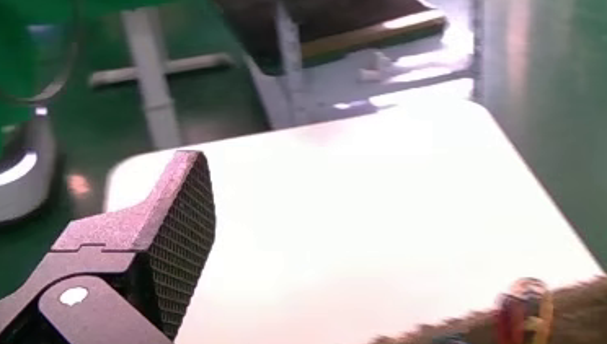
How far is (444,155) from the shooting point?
995mm

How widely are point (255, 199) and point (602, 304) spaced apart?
59.6 centimetres

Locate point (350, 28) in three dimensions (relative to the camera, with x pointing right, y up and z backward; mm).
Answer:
(117, 352, -1728)

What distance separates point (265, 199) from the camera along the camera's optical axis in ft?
3.15

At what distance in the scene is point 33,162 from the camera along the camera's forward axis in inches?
74.93

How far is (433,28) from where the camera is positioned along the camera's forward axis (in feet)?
5.79

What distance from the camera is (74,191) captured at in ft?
6.71

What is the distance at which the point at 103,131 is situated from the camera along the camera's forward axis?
2.28 m

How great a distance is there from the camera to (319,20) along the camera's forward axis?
70.52 inches

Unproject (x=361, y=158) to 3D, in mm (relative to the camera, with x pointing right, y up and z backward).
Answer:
(85, 19, -1008)

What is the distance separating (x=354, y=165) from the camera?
1.00 m

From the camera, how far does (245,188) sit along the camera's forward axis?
989mm

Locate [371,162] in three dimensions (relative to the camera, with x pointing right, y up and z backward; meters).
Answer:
(0.098, 0.014, -1.001)
